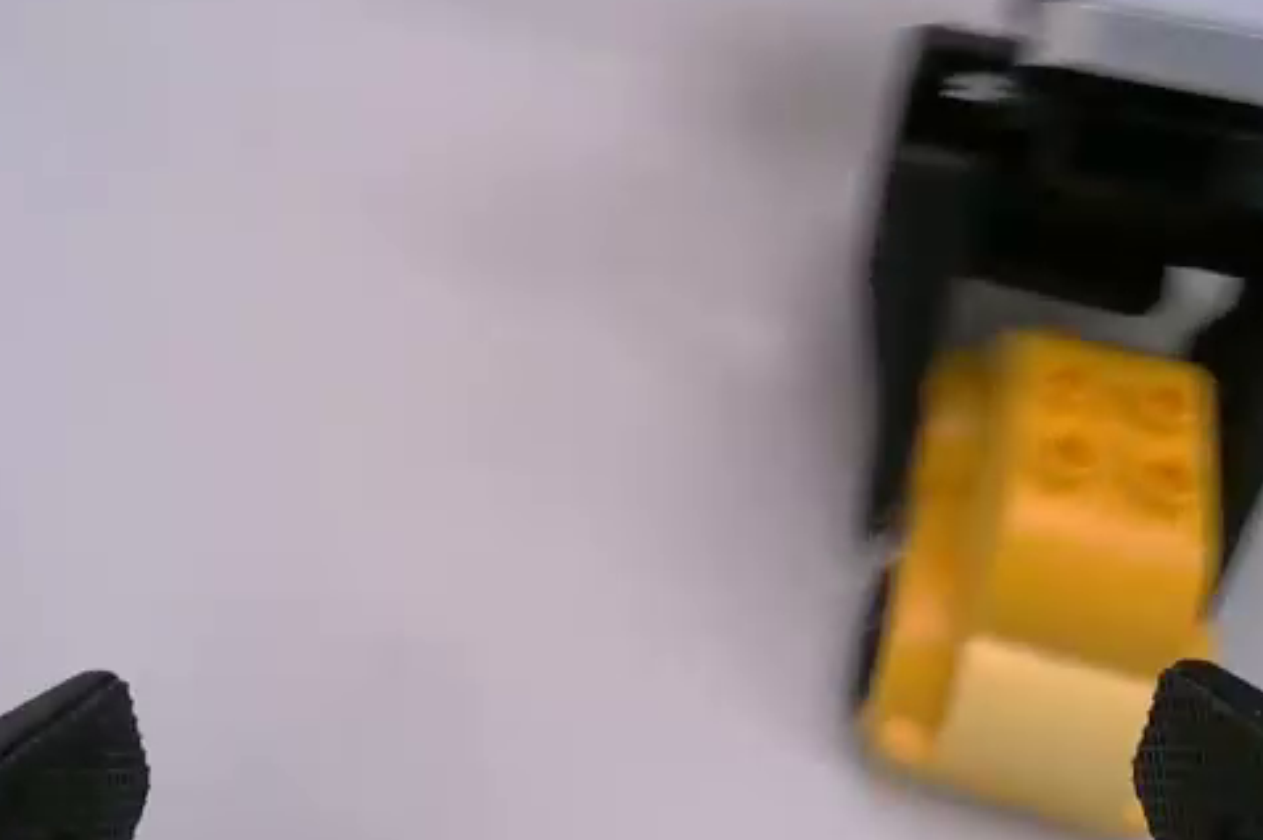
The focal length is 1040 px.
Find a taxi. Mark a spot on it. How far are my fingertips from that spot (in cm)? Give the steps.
Where the fingertips would meet: at (643, 725), depth: about 9.5 cm
Taxi: at (1092, 526), depth: about 17.1 cm
Forward = object depth - fingertip depth = 17.1 - 9.5 = 7.6 cm
Right of the fingertips: about 7.5 cm
Down from the fingertips: about -0.5 cm
Distance = sqrt(forward^2 + right^2 + down^2) = sqrt(7.6^2 + 7.5^2 + (-0.5)^2) = 10.7 cm
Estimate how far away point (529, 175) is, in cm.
30.6
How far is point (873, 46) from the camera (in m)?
0.35
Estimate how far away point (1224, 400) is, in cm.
20.7
